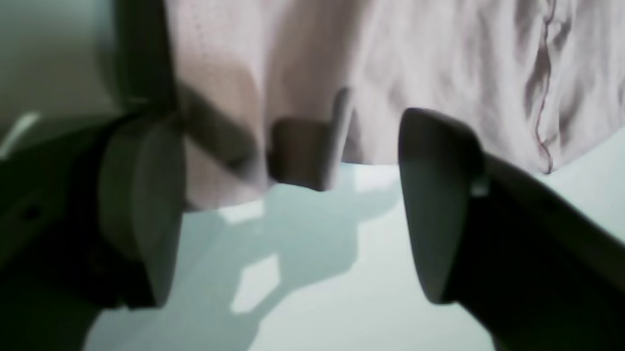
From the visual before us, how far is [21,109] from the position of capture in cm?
10.0

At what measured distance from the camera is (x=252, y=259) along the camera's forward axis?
14.7 centimetres

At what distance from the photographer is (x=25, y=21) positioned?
3.64 inches

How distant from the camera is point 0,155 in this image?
0.323 ft

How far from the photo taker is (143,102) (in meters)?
0.102

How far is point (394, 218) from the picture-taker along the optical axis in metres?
0.176

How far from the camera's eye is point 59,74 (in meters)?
0.101

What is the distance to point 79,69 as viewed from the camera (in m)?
0.103
